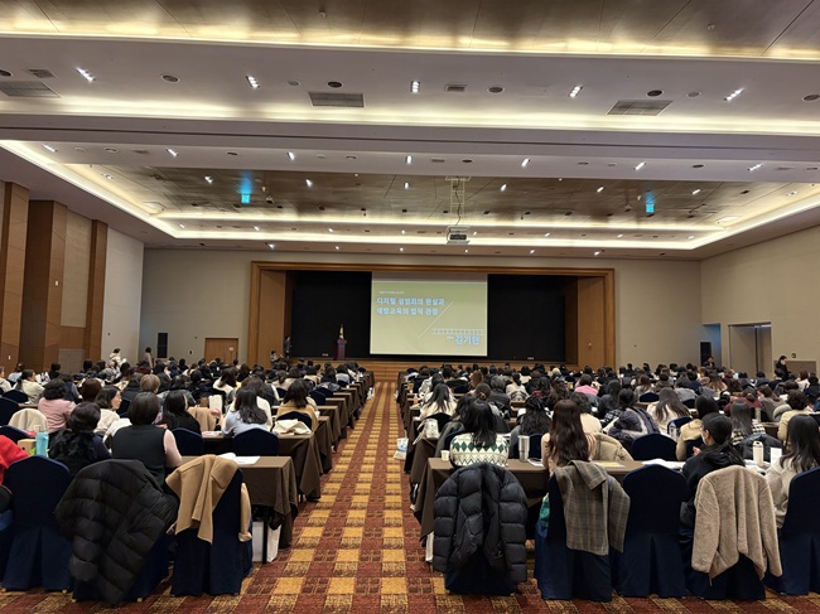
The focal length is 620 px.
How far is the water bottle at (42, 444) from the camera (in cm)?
490.7
